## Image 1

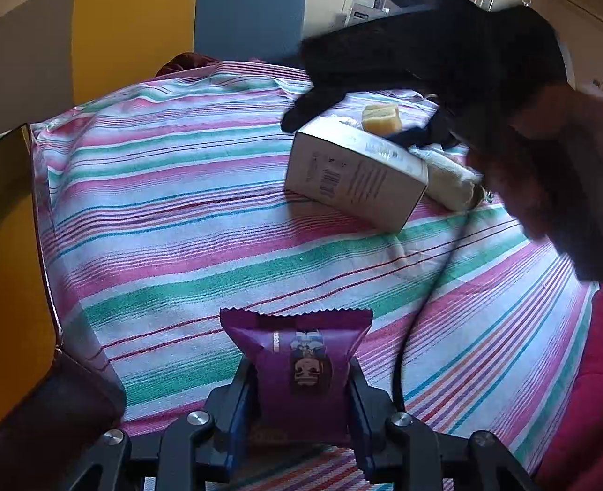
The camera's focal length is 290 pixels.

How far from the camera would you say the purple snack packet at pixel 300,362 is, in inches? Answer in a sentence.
That's 3.6 inches.

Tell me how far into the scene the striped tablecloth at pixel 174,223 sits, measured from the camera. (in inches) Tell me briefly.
Close to 6.8 inches.

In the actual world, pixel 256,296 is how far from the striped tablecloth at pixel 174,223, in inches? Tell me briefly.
~3.0 inches

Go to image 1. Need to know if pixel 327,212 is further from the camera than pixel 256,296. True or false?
True.

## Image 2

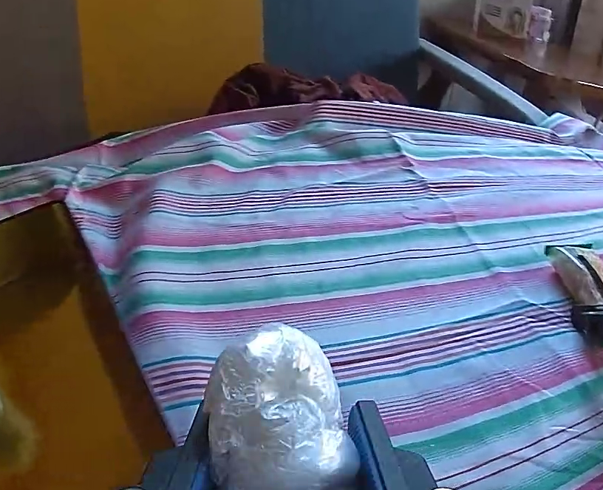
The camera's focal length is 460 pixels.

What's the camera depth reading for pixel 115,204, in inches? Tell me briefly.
Estimated at 15.4 inches.

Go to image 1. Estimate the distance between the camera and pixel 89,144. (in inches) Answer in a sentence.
It's about 8.6 inches away.

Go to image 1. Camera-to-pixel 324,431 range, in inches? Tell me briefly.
3.5 inches.

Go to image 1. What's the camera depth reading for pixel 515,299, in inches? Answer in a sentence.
The camera is 7.7 inches from pixel 515,299.

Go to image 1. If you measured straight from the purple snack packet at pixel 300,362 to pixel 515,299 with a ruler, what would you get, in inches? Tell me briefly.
Around 8.4 inches.

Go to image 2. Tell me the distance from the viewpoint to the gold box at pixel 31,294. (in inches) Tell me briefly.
11.4 inches, roughly.

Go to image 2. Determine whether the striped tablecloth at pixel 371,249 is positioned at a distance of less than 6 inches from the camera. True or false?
False.

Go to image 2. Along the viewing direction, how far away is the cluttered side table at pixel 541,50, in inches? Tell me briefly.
About 43.4 inches from the camera.

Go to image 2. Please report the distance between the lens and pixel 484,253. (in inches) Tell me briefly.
About 14.4 inches.

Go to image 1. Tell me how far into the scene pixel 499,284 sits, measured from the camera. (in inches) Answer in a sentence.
I'd say 8.0 inches.

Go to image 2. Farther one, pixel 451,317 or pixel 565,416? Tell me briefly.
Looks like pixel 451,317.

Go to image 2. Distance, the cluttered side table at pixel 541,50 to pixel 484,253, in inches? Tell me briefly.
Just about 42.6 inches.

